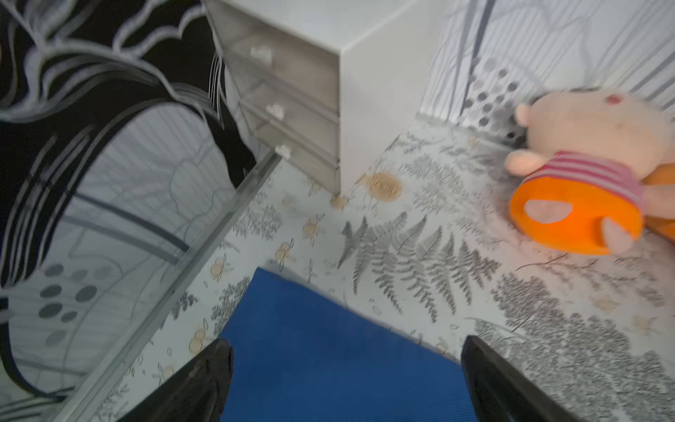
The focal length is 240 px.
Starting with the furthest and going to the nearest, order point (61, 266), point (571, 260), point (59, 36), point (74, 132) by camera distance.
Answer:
point (571, 260) > point (61, 266) > point (74, 132) > point (59, 36)

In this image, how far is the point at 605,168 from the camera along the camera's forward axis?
21.4 cm

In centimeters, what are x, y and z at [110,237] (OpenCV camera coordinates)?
(-20.0, 2.1, 20.5)

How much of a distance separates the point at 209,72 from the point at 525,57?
1.134 ft

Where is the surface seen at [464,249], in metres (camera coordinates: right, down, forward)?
(0.129, 0.036, 0.247)

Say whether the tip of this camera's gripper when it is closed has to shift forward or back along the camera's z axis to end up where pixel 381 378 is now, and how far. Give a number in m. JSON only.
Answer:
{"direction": "forward", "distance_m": 0.094}

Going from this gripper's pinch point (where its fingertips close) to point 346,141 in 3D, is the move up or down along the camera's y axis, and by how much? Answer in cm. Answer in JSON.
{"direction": "up", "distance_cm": 10.9}

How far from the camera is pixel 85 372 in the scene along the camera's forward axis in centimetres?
23.1

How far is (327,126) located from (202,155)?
0.15 meters

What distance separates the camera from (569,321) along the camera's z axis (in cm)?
21.3

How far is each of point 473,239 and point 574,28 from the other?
0.23 m

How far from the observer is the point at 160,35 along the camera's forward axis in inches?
7.17

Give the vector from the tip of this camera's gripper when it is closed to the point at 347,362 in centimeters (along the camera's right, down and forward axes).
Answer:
(0.5, 6.6, 10.0)

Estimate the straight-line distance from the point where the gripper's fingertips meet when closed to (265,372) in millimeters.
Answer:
132

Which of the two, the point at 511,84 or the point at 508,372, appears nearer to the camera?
the point at 508,372

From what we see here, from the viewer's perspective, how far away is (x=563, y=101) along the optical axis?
0.829ft

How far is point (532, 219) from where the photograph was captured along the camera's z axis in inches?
8.79

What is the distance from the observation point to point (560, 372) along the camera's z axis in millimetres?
194

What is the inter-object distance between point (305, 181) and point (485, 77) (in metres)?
0.26

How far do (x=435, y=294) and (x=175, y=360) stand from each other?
23.1 centimetres

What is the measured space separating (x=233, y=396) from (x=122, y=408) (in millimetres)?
83

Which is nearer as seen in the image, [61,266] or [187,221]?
[61,266]

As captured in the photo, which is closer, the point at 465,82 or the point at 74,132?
the point at 74,132

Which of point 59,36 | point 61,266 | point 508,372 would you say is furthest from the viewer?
point 61,266

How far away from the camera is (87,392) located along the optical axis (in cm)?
21.1

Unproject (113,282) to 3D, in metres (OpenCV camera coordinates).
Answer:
(-0.215, 0.063, 0.223)

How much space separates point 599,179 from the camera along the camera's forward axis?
207 mm
